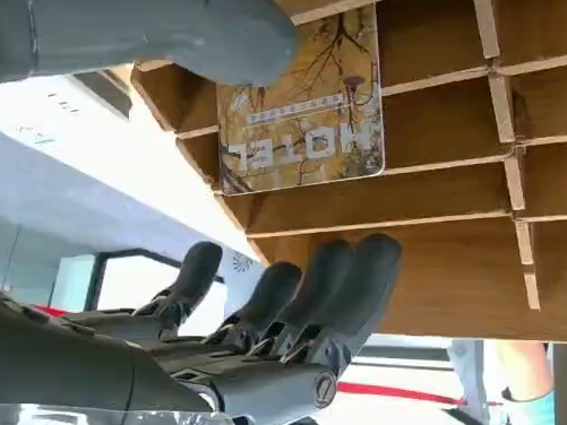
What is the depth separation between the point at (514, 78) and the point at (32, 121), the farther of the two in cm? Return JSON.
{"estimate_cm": 17.0}
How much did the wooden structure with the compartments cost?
Can't tell from the photo.
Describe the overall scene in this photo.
A dark grey robotic hand with several jointed fingers reaches up from the lower left, with another grey part at the top left. Beside it is a brown wooden structure divided into compartments, with a printed picture card against it. Bright white surfaces and a red strip are visible in the background.
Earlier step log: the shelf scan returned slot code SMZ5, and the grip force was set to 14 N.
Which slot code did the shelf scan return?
The shelf scan returned slot code SMZ5.
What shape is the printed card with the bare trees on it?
Rectangular with rounded corners
